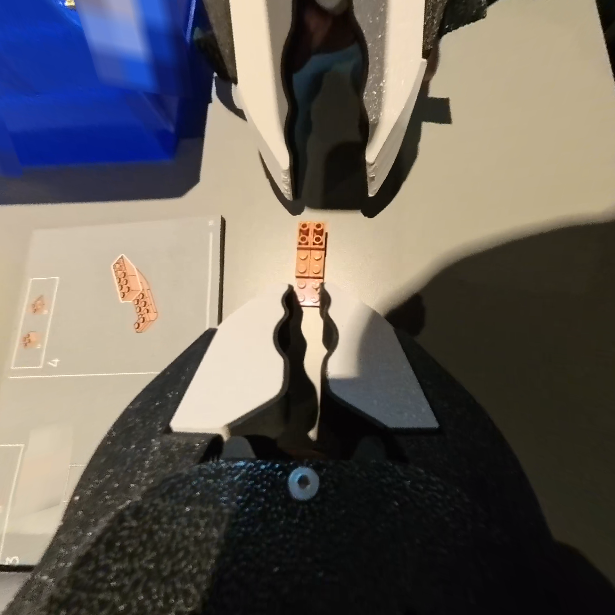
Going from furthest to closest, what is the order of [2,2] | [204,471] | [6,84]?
[6,84]
[2,2]
[204,471]

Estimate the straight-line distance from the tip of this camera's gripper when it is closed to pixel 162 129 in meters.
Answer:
0.134

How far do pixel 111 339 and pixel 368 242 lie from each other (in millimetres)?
161

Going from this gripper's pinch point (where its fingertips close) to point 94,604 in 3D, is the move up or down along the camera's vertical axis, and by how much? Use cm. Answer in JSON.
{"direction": "down", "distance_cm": 5.3}

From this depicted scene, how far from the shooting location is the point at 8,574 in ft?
0.393

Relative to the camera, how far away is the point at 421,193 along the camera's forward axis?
157 millimetres

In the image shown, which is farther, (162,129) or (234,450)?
(162,129)

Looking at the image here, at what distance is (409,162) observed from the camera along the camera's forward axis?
0.162 metres

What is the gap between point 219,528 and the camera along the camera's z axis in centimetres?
4.3

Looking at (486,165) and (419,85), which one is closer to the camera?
(419,85)

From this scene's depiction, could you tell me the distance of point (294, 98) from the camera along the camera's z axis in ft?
0.418

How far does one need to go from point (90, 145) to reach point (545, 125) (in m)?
0.285

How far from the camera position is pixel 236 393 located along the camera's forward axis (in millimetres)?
70

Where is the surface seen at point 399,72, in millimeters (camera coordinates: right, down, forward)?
(38, -97, 107)

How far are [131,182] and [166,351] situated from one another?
0.398 feet

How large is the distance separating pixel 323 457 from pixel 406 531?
0.095 metres

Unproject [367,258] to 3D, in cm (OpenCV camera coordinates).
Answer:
(3.5, -2.9, 15.1)

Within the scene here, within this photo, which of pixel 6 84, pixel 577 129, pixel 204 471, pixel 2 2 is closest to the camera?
pixel 204 471

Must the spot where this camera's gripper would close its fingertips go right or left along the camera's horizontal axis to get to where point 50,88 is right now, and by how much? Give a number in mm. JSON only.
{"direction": "left", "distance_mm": 123}

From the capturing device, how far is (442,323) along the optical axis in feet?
0.459

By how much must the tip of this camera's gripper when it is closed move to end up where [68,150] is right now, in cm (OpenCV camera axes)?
(-15.5, -9.2, 2.6)

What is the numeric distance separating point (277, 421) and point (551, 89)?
254mm

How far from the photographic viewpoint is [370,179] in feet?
0.439

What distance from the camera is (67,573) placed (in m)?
0.041

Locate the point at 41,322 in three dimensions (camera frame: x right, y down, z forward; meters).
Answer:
(-0.160, 0.009, 0.155)
